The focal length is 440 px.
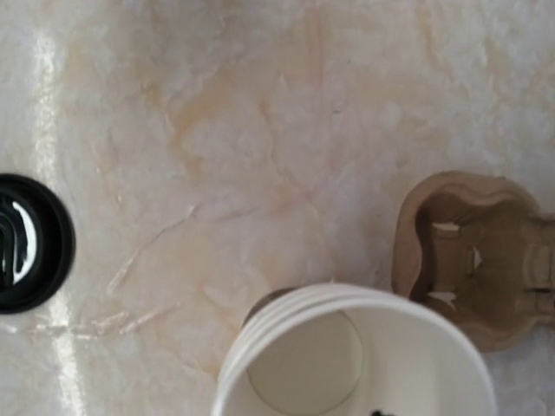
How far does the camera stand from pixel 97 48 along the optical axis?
0.272 m

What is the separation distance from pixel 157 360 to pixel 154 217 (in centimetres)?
8.9

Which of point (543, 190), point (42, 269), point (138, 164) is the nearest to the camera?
point (42, 269)

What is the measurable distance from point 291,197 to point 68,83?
164mm

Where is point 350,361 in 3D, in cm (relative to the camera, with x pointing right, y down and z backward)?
(4.5, 8.9, -24.8)

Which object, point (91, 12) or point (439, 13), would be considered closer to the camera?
point (91, 12)

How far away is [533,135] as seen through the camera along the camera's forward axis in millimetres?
301

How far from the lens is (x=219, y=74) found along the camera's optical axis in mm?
280

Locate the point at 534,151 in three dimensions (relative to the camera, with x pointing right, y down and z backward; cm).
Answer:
(19.5, -4.3, -30.0)

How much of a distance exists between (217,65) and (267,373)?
0.197 meters

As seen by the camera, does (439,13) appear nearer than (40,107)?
No

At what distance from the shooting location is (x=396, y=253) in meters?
0.245

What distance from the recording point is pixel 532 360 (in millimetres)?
289

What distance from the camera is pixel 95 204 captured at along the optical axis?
0.265 m

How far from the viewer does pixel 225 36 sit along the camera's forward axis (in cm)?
28.2

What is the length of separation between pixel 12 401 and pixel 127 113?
203 millimetres

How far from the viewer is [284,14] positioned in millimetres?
287

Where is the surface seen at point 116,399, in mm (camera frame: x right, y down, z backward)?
(-99, 121, -258)

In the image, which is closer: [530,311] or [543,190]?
[530,311]

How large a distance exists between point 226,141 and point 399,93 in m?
0.122

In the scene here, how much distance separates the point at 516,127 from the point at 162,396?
1.013ft

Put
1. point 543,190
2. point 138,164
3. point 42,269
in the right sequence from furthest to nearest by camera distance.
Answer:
point 543,190 → point 138,164 → point 42,269

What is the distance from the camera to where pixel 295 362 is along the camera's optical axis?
10.10 inches
